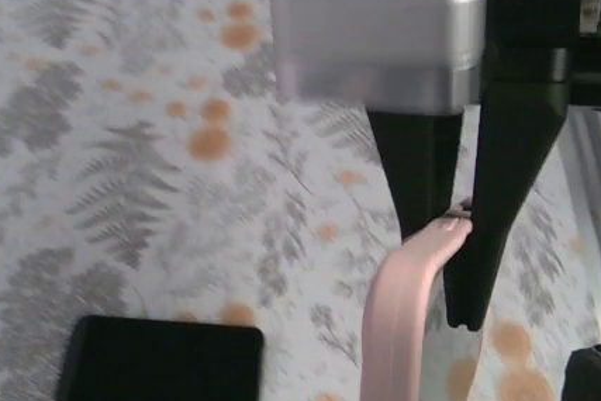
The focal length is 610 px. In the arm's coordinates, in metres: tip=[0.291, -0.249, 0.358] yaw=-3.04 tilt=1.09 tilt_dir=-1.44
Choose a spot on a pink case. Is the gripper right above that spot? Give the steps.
Pink case: at (399, 307)
Going straight down, the gripper lands: below the picture
Offset right in the picture ~ 0.023 m
Offset up in the picture ~ 0.021 m
Picture right, in the arm's axes = (cos(yaw), sin(yaw)) = (cos(-3.04), sin(-3.04)) = (-0.995, -0.101)
Picture up, in the arm's axes = (-sin(yaw), cos(yaw)) = (0.101, -0.995)
Move = offset right * picture right + offset up * picture up = 0.023 * (-0.995, -0.101) + 0.021 * (0.101, -0.995) = (-0.021, -0.023) m
Target = tip + move = (0.291, -0.249) + (-0.021, -0.023) = (0.270, -0.272) m
Distance to move = sqrt((-0.021)**2 + (-0.023)**2) = 0.031 m
Lined up (within 0.02 m)? 0.031 >= 0.02, so no
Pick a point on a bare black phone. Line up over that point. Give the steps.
Bare black phone: at (162, 370)
Going straight down, the gripper lands: below the picture
Offset right in the picture ~ -0.105 m
Offset up in the picture ~ 0.113 m
Picture right, in the arm's axes = (cos(yaw), sin(yaw)) = (cos(-3.04), sin(-3.04)) = (-0.995, -0.101)
Picture up, in the arm's axes = (-sin(yaw), cos(yaw)) = (0.101, -0.995)
Move = offset right * picture right + offset up * picture up = -0.105 * (-0.995, -0.101) + 0.113 * (0.101, -0.995) = (0.116, -0.102) m
Target = tip + move = (0.291, -0.249) + (0.116, -0.102) = (0.407, -0.351) m
Distance to move = sqrt(0.116**2 + (-0.102)**2) = 0.154 m
Lined up already (within 0.02 m)? 0.154 >= 0.02, so no
